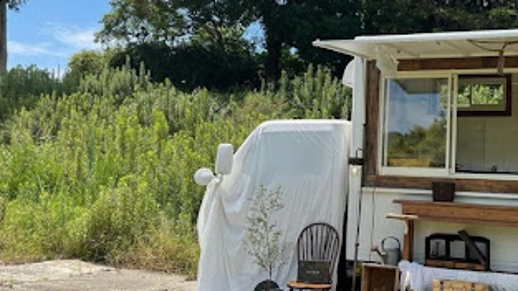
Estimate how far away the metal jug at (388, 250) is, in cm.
546.9
